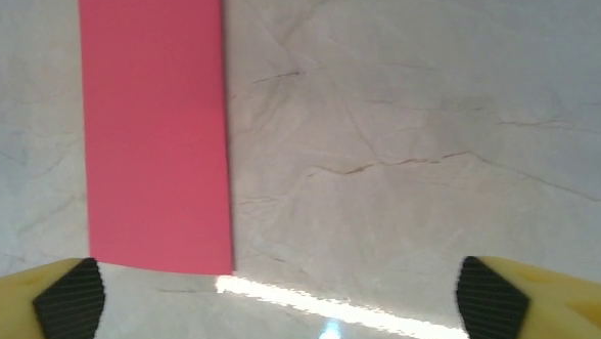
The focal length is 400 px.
[request] camera to the pink paper at (158, 204) distance pls
(in millimetres) Just the number.
[reply] 228
[request] Sighting down the gripper, is the pink paper at (158, 204) within 40 mm of that line? Reply YES or NO.
[reply] NO
